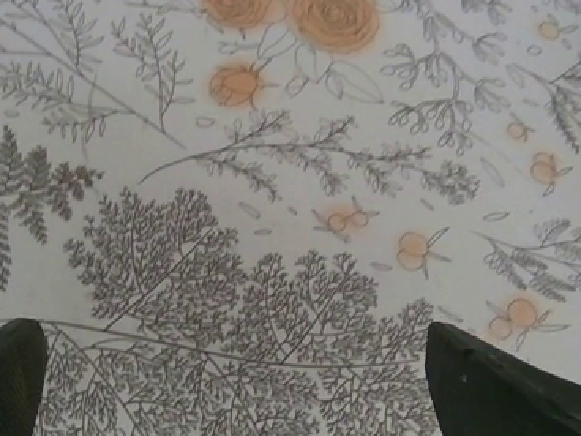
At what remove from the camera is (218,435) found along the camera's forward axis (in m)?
0.203

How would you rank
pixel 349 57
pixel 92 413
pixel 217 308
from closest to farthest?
1. pixel 92 413
2. pixel 217 308
3. pixel 349 57

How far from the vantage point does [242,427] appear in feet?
0.673

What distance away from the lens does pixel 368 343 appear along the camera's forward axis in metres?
0.224

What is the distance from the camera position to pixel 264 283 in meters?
0.223

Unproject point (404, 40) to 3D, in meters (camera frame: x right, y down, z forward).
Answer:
(0.048, -0.075, 0.272)

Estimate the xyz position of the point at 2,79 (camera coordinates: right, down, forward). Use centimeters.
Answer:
(-10.9, -5.3, 22.8)

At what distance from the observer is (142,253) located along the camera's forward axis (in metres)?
0.218

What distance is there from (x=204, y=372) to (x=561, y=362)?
13.3cm

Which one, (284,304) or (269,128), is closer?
(284,304)

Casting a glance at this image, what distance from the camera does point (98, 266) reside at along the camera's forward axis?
213 mm

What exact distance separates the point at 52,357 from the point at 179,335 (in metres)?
0.043

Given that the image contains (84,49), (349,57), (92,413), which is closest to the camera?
(92,413)

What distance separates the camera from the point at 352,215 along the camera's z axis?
240 mm

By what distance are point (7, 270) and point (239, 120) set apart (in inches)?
4.06

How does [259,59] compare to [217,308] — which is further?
[259,59]

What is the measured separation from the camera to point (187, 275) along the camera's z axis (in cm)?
21.8

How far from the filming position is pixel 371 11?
27.3cm

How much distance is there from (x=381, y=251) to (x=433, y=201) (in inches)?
1.22

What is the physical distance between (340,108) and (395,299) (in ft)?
0.261

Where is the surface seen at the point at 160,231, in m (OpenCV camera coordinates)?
(-0.047, 0.005, 0.222)

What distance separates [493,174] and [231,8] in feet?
0.414

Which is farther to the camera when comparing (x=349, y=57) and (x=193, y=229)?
(x=349, y=57)
